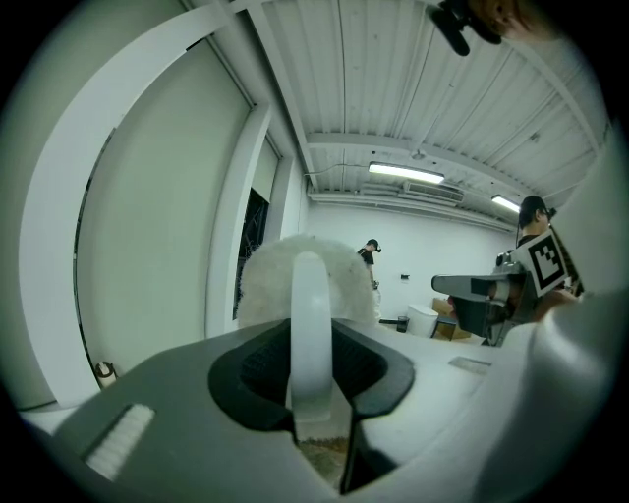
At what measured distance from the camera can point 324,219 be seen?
3.251 meters

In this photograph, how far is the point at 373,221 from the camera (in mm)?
3139

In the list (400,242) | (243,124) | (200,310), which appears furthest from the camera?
(400,242)

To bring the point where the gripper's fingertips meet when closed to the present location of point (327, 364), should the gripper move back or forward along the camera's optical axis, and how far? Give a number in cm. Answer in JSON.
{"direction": "back", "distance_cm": 4.0}

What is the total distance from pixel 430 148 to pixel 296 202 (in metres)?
2.157

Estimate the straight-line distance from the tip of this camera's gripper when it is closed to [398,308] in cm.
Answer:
354.2

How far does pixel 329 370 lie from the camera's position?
0.224 ft

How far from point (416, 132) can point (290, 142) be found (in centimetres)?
166.5

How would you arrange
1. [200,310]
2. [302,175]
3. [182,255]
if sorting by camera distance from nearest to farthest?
[182,255] < [200,310] < [302,175]

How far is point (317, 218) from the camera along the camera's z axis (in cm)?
326.9

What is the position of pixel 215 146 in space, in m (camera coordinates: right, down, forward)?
(-0.676, -0.735, 0.821)

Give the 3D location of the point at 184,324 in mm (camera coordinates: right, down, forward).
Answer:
(-806, 474, 716)

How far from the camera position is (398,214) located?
3086 millimetres

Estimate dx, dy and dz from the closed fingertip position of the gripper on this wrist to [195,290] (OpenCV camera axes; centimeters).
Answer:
(-77.3, 21.1, 71.0)

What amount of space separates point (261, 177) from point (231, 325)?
1.521 m

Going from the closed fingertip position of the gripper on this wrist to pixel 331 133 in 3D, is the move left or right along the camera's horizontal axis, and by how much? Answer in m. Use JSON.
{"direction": "right", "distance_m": 0.270}

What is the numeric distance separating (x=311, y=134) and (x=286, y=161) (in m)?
0.519

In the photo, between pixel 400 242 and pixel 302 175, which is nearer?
pixel 302 175

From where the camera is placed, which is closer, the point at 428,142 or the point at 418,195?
the point at 428,142

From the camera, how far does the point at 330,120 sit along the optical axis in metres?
1.515

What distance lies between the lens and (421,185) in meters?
2.237

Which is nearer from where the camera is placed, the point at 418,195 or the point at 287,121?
the point at 287,121

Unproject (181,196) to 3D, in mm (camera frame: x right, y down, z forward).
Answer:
(-743, -306, 665)

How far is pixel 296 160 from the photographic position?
80.35 inches

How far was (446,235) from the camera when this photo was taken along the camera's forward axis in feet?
9.383

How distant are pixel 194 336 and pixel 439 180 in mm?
3348

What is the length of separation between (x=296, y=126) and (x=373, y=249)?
226.7 centimetres
